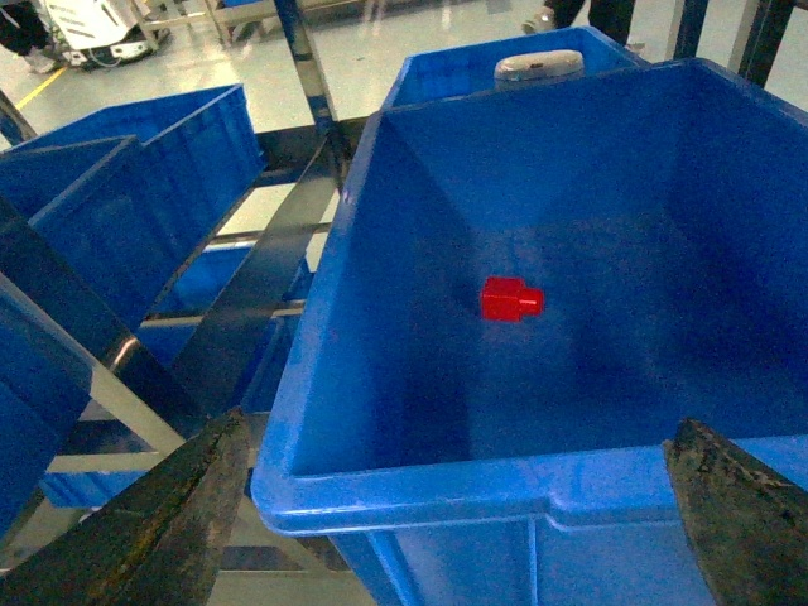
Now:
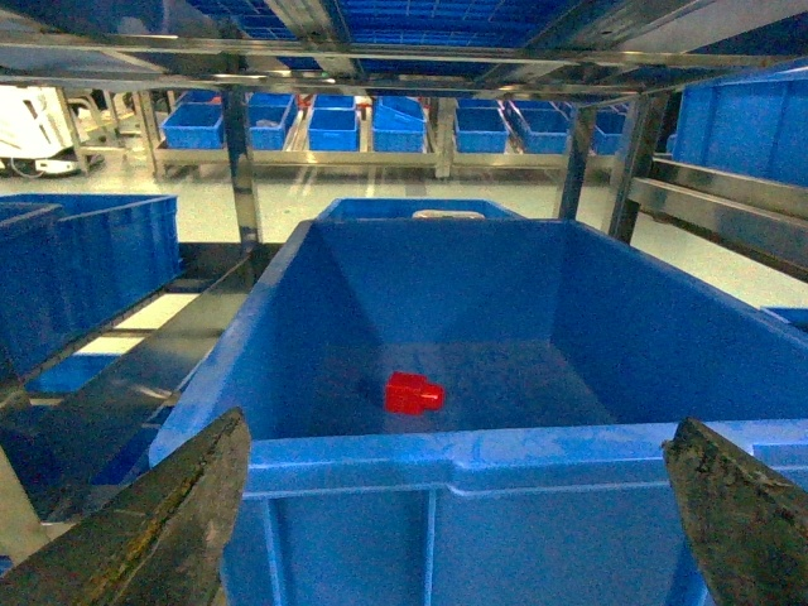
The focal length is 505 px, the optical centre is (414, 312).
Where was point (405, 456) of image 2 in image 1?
[499, 492]
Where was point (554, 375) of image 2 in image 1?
[670, 256]
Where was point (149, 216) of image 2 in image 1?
[221, 115]
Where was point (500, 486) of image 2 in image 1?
[605, 522]
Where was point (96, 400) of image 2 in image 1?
[213, 334]
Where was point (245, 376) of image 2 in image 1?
[333, 355]
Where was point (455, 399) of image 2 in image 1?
[555, 300]
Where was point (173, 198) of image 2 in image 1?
[240, 87]
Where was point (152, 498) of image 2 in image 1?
on the gripper
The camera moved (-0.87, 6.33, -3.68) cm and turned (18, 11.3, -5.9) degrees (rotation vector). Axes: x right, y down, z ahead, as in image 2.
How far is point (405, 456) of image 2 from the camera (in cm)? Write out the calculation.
In image 1: (499, 492)
Lens distortion: small
Without the rotation = (499, 492) rotated by (-18, -11.3, 5.9) degrees = (373, 702)
Parallax in y = 702 - 456 = 246 px
Pixels from centre = 702 - 312 = 390 px
Depth = (focal length · move down - pixels from centre · move ahead) / parallax = (505 · 6.33 - 390 · (-3.68)) / 246 = (3196.65 - (-1435.2)) / 246 = 4631.85 / 246 = 18.8 cm
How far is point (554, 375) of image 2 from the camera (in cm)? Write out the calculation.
In image 1: (670, 256)
Lens distortion: small
Without the rotation = (670, 256) rotated by (-18, -11.3, 5.9) degrees = (554, 435)
Parallax in y = 435 - 375 = 60 px
Pixels from centre = 435 - 312 = 123 px
Depth = (focal length · move down - pixels from centre · move ahead) / parallax = (505 · 6.33 - 123 · (-3.68)) / 60 = (3196.65 - (-452.64)) / 60 = 3649.29 / 60 = 60.8 cm
